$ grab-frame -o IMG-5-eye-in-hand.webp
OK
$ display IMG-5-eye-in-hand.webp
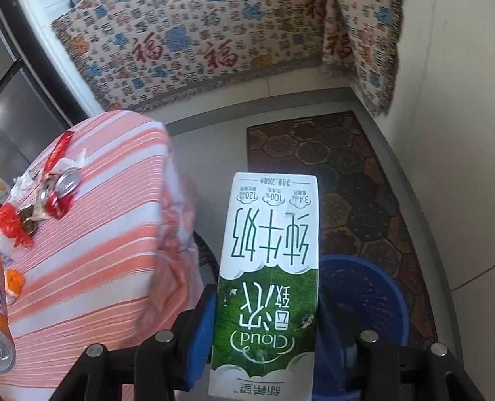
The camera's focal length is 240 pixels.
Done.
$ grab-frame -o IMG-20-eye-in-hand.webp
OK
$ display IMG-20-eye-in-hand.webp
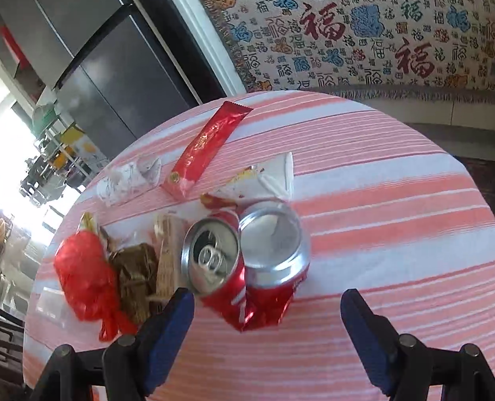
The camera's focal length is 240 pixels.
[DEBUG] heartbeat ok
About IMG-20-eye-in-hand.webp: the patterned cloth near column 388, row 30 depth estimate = 43.6 cm.
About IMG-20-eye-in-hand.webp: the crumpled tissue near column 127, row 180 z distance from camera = 26.5 cm.
